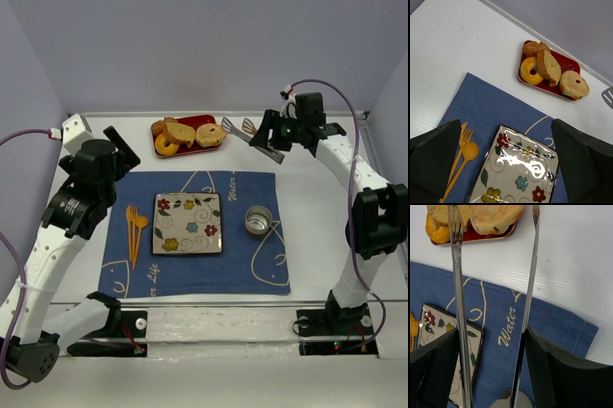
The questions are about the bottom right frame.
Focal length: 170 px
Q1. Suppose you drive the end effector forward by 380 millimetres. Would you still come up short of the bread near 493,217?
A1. No.

